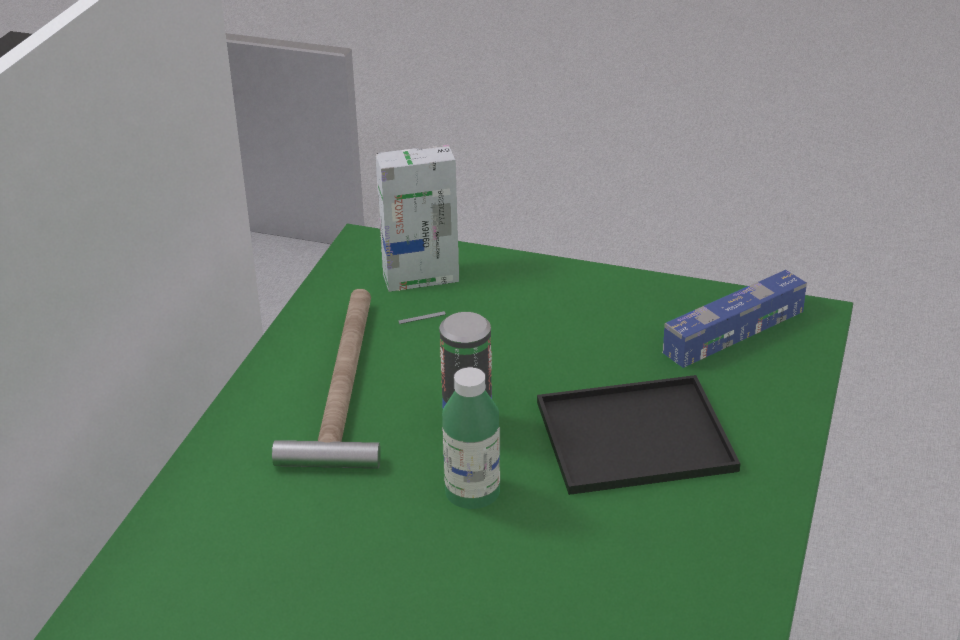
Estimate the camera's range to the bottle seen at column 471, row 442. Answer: Roughly 142 centimetres
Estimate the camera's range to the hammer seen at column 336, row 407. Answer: Roughly 157 centimetres
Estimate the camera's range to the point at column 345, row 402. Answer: Roughly 158 centimetres
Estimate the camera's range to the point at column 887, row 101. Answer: Roughly 398 centimetres
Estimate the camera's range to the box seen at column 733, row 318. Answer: Roughly 167 centimetres
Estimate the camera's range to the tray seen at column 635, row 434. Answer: Roughly 156 centimetres
